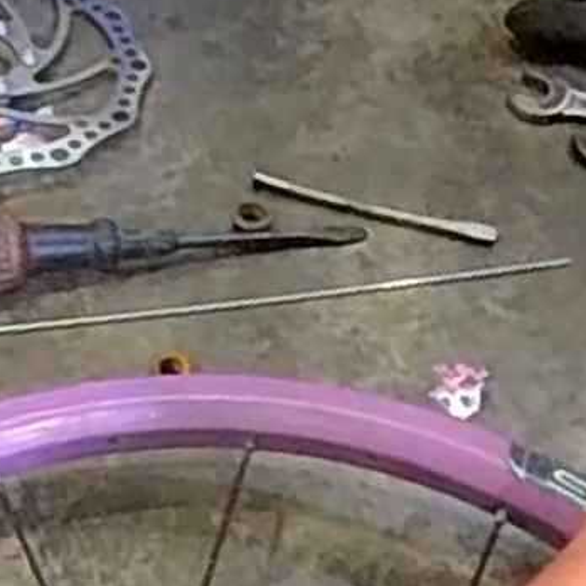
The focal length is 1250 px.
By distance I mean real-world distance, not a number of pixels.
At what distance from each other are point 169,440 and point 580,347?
18.2 cm

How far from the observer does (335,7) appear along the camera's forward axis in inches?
24.57

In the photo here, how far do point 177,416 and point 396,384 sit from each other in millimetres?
110

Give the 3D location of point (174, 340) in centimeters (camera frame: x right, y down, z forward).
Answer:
(-4.6, 1.9, 48.6)

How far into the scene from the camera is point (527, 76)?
1.967 feet

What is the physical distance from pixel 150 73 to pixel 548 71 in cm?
18.7

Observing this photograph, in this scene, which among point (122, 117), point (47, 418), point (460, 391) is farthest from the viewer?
point (122, 117)

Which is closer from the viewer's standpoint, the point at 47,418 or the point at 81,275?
the point at 47,418

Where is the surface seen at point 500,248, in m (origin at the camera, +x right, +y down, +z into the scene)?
(0.087, -0.018, 0.531)

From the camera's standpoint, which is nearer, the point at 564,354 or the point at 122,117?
the point at 564,354

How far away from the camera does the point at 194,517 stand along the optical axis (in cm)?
43.7

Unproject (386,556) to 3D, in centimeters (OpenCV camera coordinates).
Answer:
(3.3, 9.2, 43.4)

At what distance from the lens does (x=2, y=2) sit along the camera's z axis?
23.32 inches

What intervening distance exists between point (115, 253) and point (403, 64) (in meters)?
0.189

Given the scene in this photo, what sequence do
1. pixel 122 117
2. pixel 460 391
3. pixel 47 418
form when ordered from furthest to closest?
pixel 122 117
pixel 460 391
pixel 47 418

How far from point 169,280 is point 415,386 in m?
0.108

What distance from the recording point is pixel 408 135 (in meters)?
0.574

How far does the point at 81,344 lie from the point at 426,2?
0.877 ft

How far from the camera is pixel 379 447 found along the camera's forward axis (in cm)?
39.8

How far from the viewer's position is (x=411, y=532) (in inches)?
17.38

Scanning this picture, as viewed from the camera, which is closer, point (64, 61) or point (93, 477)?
point (93, 477)

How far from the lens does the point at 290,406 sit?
0.406 metres

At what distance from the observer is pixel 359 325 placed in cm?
49.9
